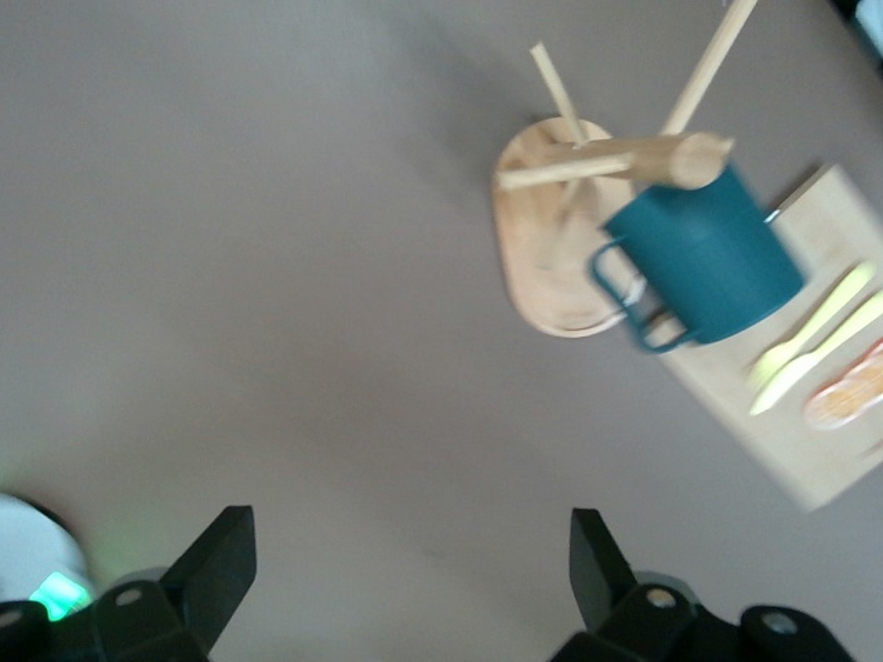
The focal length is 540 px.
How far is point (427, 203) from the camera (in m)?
0.52
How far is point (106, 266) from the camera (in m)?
0.53
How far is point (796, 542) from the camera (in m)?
0.68
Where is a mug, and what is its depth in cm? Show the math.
Position in the image: (704, 247)
Endpoints: (644, 190), (735, 332)
Span in pixels = sqrt((735 - 644)^2 + (332 - 190)^2) = 169 px
Physical span: about 9.4 cm
Distance from the camera = focal length * physical span / span in pixels = 540 * 9.4 / 169 = 30.0 cm
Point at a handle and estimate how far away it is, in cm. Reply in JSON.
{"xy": [850, 330], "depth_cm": 56.0}
